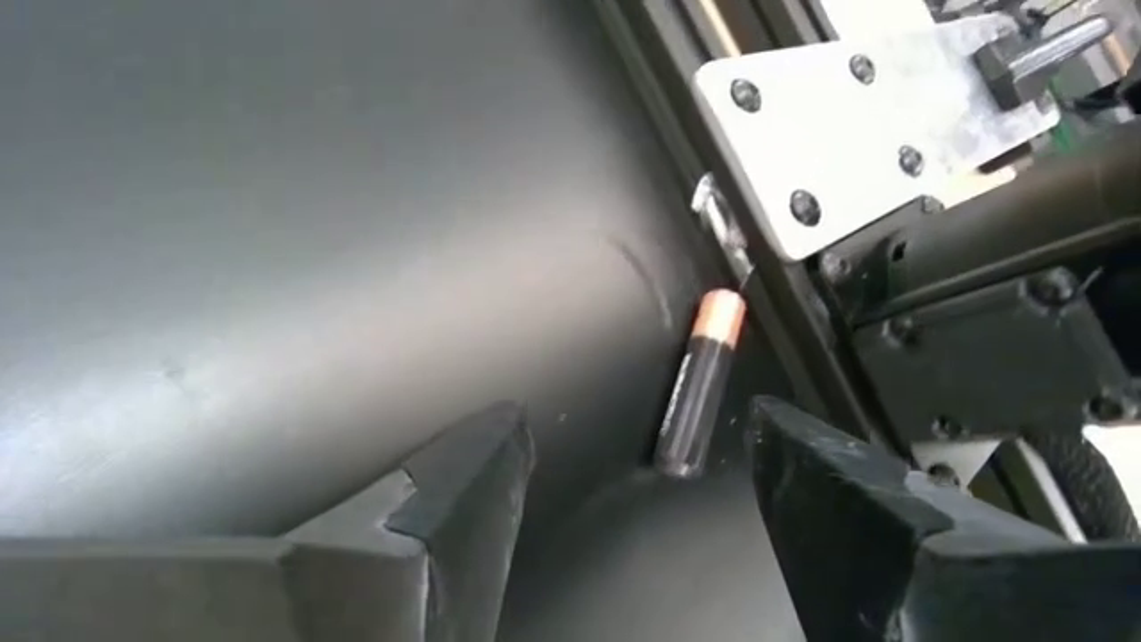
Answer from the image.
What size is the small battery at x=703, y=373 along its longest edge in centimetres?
It comes to about 4.3 cm.
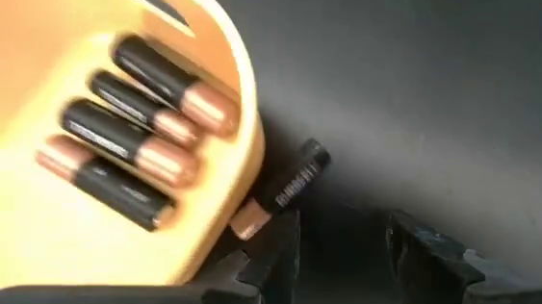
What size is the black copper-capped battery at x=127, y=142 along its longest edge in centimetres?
It comes to about 5.0 cm.
